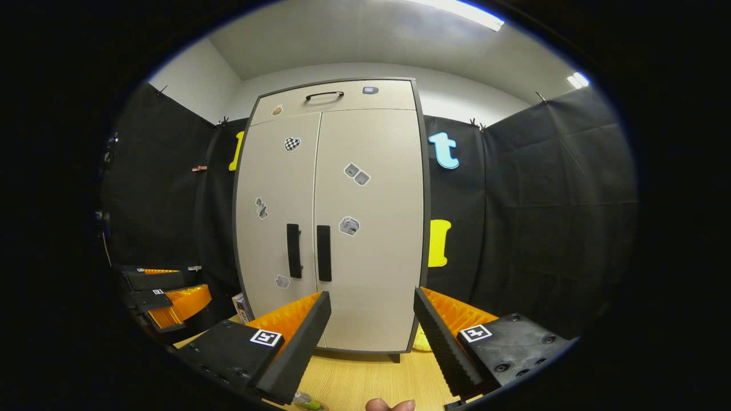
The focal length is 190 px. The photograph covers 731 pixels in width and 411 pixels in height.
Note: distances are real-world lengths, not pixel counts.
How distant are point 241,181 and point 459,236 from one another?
114.4 centimetres

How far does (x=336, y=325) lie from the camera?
404 millimetres

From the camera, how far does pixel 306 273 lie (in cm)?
41.3

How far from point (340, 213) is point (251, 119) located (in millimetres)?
469

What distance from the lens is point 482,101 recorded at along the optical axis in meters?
1.152

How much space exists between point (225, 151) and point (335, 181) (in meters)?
1.127

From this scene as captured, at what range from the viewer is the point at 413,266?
1.303 ft

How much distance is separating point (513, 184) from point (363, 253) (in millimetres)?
993

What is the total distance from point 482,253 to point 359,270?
1.016m

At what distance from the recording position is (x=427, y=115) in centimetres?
110.5

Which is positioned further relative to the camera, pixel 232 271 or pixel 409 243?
pixel 232 271

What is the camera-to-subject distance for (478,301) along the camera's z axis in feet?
3.087

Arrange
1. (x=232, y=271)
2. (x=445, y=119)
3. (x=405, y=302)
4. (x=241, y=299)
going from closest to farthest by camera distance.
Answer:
(x=405, y=302) → (x=241, y=299) → (x=232, y=271) → (x=445, y=119)

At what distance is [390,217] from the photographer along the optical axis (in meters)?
0.404

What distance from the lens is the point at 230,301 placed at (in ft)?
2.808

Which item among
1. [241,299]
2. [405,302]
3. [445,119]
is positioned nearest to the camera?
[405,302]

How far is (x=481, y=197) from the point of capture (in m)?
1.043

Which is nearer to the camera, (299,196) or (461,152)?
(299,196)

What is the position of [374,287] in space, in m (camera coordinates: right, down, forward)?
(0.019, 0.210, 0.401)

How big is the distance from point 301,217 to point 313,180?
0.103m

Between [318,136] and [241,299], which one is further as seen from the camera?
[241,299]

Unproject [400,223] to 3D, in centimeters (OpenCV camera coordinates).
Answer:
(7.6, 3.4, 40.2)

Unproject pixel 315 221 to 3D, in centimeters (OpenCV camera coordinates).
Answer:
(-12.0, 3.0, 41.5)
